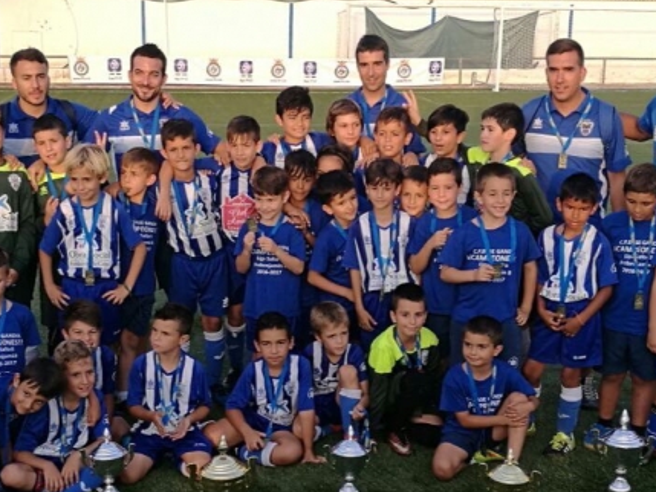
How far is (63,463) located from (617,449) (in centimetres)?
240

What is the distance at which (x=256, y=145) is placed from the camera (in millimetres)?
5207

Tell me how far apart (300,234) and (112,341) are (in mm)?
1183

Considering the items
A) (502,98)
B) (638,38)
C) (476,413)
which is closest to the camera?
(476,413)

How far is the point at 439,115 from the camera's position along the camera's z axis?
16.8 feet

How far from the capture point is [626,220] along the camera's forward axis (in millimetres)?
4764

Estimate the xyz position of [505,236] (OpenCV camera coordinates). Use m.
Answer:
(0.86, -0.05, 4.65)

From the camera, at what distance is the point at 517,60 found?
30505mm

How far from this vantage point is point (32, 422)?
411 cm

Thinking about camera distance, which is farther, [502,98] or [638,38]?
[638,38]

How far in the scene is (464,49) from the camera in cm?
2926

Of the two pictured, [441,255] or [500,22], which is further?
[500,22]

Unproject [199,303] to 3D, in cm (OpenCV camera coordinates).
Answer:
(-73, 33, 523)

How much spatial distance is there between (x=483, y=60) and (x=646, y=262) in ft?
83.8

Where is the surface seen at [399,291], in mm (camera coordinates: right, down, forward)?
(350, 223, 4622)

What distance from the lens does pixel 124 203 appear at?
4.98 metres

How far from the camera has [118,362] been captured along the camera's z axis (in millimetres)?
5153

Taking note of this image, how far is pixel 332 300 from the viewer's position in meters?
5.05

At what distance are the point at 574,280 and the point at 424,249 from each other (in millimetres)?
745

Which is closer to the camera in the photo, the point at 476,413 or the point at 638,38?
the point at 476,413

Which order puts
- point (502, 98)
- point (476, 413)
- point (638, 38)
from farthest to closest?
point (638, 38) > point (502, 98) > point (476, 413)

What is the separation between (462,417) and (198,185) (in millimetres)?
1884

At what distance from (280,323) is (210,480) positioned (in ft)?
4.12
